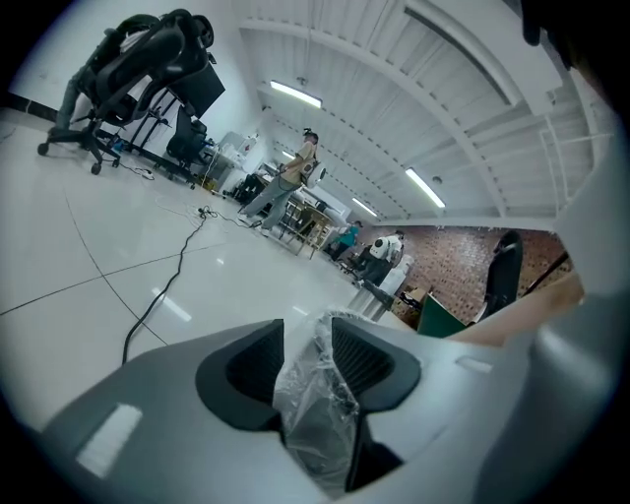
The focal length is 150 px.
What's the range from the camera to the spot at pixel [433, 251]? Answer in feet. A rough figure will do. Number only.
10
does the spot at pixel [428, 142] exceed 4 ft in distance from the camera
Yes
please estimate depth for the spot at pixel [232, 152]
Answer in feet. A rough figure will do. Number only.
8
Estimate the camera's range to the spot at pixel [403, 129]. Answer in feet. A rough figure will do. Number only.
7
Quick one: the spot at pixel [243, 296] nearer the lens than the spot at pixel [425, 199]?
Yes
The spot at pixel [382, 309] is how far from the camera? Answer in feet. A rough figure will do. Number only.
3
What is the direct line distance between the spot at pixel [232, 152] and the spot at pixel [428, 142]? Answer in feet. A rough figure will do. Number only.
12
